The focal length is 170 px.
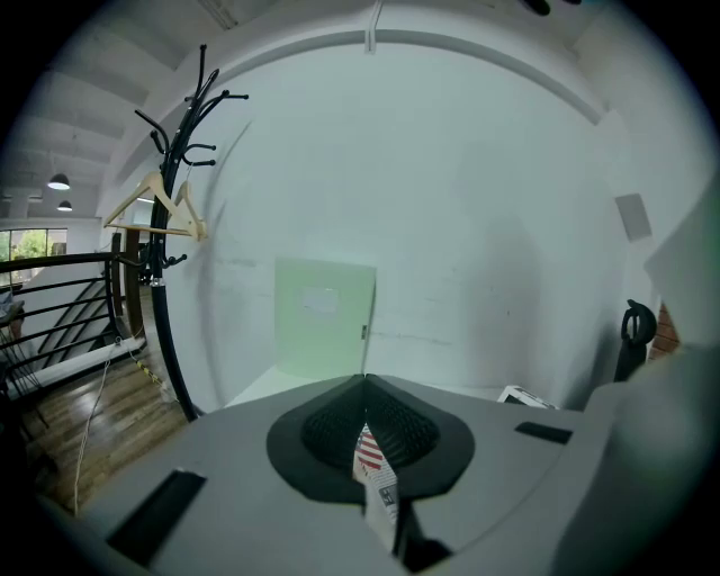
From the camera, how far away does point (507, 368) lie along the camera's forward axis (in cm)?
43.2

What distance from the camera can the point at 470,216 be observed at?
0.410 meters

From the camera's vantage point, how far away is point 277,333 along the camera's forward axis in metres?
0.417

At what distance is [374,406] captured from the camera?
9.4cm

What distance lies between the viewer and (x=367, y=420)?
99 millimetres

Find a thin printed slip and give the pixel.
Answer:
(375, 478)

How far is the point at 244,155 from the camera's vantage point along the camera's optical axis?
478 millimetres

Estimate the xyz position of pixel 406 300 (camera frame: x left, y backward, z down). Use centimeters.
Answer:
(-12.1, -45.5, 3.2)

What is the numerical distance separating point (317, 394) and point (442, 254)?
451 millimetres

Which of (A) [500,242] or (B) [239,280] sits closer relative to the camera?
(A) [500,242]

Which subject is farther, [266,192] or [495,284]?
[266,192]

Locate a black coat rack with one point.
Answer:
[169, 214]

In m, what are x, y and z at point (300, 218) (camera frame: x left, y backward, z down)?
(0.184, -0.473, -0.211)

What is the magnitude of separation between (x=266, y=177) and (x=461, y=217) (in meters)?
0.636

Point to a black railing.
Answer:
[63, 303]

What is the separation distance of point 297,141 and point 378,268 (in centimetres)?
51.6

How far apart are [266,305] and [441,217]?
1.954 feet

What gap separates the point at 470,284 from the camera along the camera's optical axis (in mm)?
429

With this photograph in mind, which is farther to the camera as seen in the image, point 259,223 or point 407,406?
point 259,223

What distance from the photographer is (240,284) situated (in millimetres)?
526
